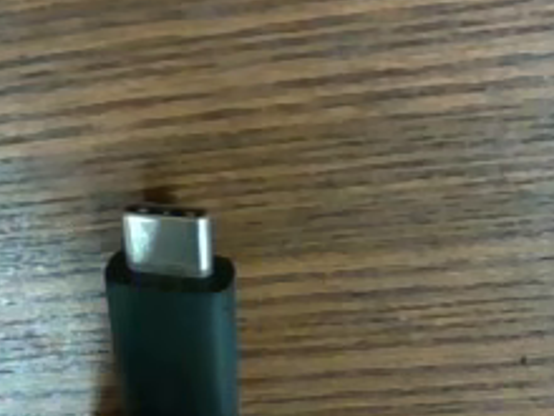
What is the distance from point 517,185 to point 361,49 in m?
0.020

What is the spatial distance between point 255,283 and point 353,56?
0.025 meters

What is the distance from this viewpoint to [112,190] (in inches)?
2.99

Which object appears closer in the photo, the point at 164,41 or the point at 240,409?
the point at 164,41

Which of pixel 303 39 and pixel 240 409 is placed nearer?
pixel 303 39

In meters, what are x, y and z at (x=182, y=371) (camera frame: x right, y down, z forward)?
(-0.010, 0.017, 0.084)

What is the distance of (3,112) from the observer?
0.234 ft

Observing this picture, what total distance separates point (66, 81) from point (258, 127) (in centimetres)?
1.7

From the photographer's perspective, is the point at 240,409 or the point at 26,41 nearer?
the point at 26,41

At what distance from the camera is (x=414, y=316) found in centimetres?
8.5

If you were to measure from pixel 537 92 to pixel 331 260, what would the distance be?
0.95 inches

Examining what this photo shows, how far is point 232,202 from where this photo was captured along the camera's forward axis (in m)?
0.077

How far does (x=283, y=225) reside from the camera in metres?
0.079

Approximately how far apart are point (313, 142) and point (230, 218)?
0.036ft

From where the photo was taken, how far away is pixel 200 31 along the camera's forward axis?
0.068 m

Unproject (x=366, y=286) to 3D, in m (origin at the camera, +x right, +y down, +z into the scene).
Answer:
(0.009, 0.008, 0.083)

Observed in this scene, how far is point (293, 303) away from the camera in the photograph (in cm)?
8.4

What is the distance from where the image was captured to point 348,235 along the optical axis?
0.080 meters

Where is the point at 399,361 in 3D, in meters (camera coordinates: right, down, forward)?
(0.012, 0.016, 0.088)

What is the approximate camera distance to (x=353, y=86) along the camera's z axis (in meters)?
0.072
